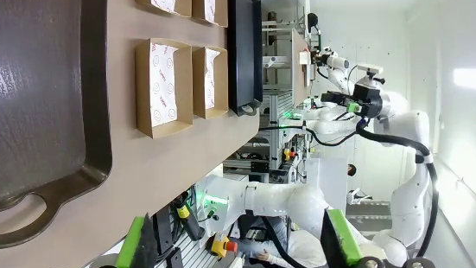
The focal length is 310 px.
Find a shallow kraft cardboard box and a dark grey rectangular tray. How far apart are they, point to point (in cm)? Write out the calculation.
Shallow kraft cardboard box: at (182, 55), depth: about 54.0 cm
Dark grey rectangular tray: at (34, 137), depth: about 26.5 cm
Difference across the image: about 16.5 cm
Depth difference = 54.0 - 26.5 = 27.5 cm
Total distance = sqrt(difference across the image^2 + depth difference^2) = sqrt(16.5^2 + 27.5^2) = 32.1 cm
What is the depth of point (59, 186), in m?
0.288
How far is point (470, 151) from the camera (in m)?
2.432
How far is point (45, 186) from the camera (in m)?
0.275
